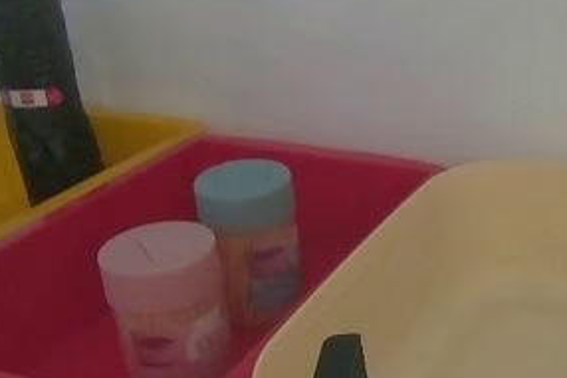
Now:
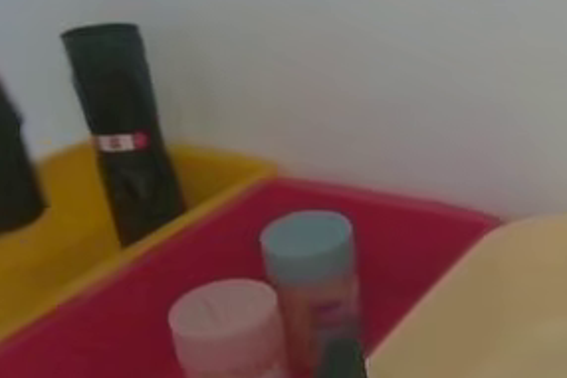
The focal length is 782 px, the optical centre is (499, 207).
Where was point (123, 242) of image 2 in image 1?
[35, 200]
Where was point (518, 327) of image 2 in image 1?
[463, 276]
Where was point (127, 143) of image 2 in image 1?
[41, 99]
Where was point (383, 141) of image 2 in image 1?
[318, 95]
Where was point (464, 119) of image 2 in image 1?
[403, 68]
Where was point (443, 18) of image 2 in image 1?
out of view
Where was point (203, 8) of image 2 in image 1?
out of view
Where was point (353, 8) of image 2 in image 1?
out of view
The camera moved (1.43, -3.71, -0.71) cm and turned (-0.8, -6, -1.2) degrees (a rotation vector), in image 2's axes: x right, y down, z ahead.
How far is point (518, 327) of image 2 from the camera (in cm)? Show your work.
Match in image 1: (463, 276)
Lens distortion: small
Corrected for the turn = (463, 276) rotated by (0.8, 6, 1.2) degrees = (544, 265)
Shift in y = 265 − 327 = -62 px
Pixels from centre = 265 − 207 = 58 px
Depth = (focal length × move down − pixels from centre × move ahead) / shift = (782 × (-3.71) − 58 × (-0.71)) / (-62) = (-2901.22 − (-41.18)) / (-62) = -2860.04 / (-62) = 46.1 cm
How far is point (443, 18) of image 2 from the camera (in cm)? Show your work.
Match in image 1: out of view, so can't triangulate
Estimated depth ≈ 45.3 cm
